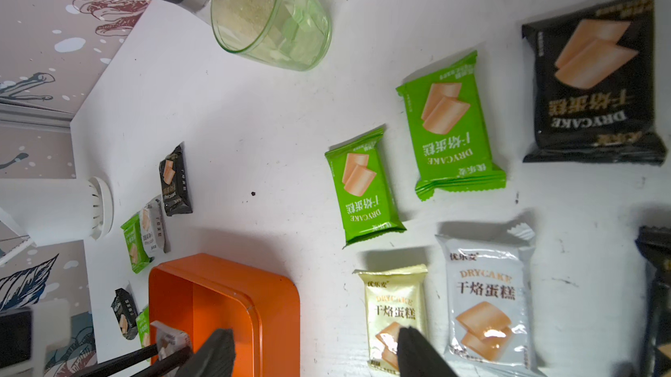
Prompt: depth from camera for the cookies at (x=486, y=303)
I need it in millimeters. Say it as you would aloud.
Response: one hundred sixty-seven millimetres

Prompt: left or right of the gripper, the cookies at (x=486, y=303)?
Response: right

